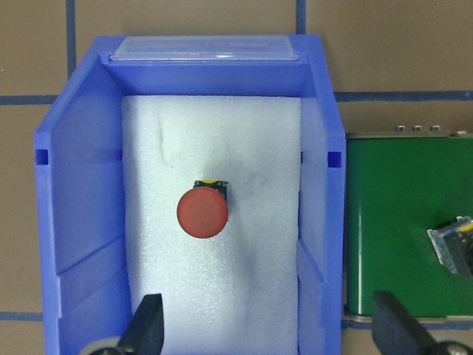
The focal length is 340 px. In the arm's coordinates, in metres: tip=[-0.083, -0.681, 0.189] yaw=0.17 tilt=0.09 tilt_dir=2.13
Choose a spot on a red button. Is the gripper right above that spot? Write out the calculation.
Red button: at (202, 208)
Going straight down, the gripper lands at: (259, 233)
Error right in the picture ≈ -0.042 m
Error up in the picture ≈ 0.034 m
Picture right, in the arm's axes = (cos(yaw), sin(yaw)) = (cos(0.17), sin(0.17)) = (0.986, 0.169)
Picture up, in the arm's axes = (-sin(yaw), cos(yaw)) = (-0.169, 0.986)
Move = error right × picture right + error up × picture up = -0.042 × (0.986, 0.169) + 0.034 × (-0.169, 0.986) = (-0.047, 0.026) m
Goal = tip + move = (-0.083, -0.681) + (-0.047, 0.026) = (-0.130, -0.655) m
Length of the move = √((-0.047)² + 0.026²) = 0.054 m
Lined up (within 0.02 m)? 0.054 ≥ 0.02, so no
